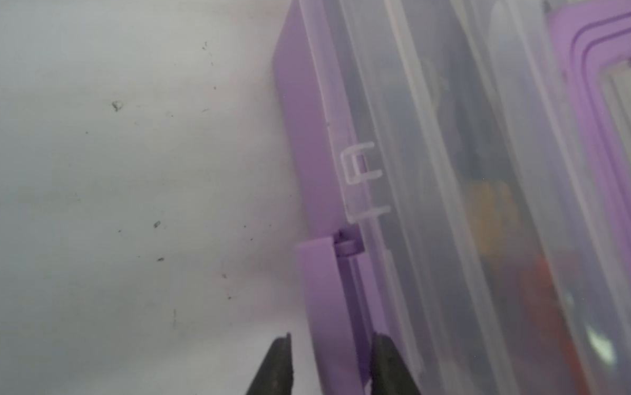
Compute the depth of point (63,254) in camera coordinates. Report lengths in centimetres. 14.5
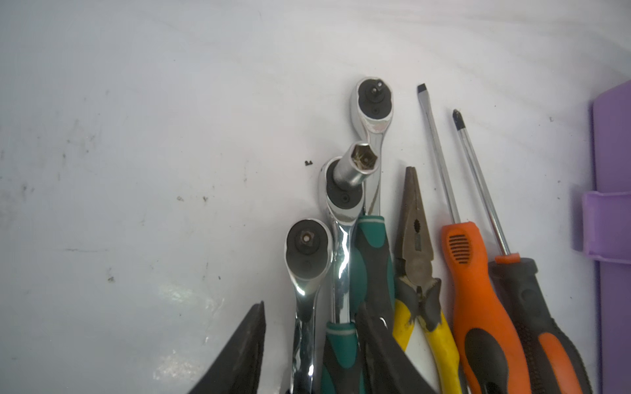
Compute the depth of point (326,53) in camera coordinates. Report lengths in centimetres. 16.3
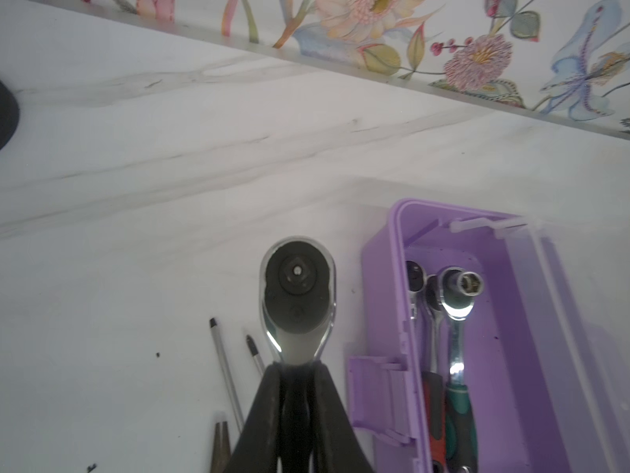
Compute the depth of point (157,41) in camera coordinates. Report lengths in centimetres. 30.0
